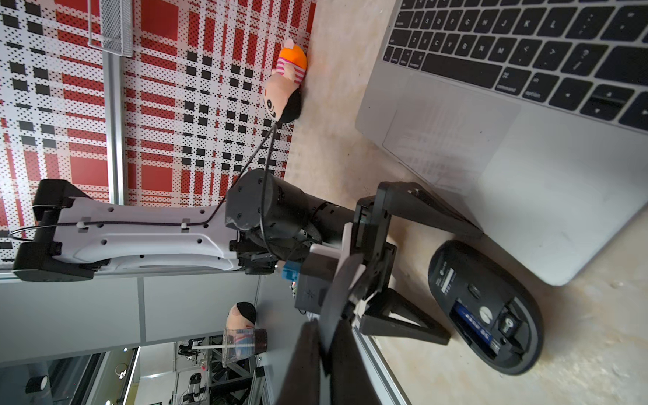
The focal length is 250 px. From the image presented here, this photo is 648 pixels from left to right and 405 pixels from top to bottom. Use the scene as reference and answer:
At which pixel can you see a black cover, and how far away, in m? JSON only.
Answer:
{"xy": [337, 299], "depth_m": 0.077}

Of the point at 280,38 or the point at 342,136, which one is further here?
the point at 280,38

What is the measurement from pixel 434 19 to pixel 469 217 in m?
0.20

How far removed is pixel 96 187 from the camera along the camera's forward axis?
2.019ft

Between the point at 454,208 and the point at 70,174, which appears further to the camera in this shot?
the point at 70,174

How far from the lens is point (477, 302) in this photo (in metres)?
0.18

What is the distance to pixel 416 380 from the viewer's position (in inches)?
10.10

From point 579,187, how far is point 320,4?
0.63 metres

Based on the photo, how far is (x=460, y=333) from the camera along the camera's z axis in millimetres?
190

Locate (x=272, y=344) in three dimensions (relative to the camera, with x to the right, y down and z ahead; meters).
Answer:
(-0.146, 0.375, 0.703)

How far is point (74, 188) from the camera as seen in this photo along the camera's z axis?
27.8cm

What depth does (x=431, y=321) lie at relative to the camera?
0.783 feet

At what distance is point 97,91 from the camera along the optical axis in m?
0.55

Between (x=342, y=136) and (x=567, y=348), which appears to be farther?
(x=342, y=136)

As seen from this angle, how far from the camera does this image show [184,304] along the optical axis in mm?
951

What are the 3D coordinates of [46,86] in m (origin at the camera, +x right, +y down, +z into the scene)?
(-0.582, -0.226, 0.512)

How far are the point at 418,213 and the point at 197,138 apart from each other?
0.65 m

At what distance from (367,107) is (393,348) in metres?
0.30
